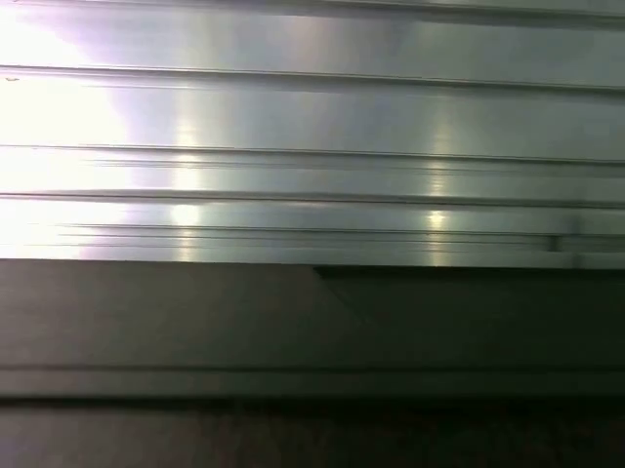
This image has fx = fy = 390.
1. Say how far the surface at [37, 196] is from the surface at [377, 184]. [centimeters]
21.0 cm
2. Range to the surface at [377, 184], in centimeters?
24.3 cm
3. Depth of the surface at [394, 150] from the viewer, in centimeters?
23.0 cm
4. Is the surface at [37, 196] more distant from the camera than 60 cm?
No
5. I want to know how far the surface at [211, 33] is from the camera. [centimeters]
19.9 cm
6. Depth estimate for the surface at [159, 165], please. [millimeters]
227 mm
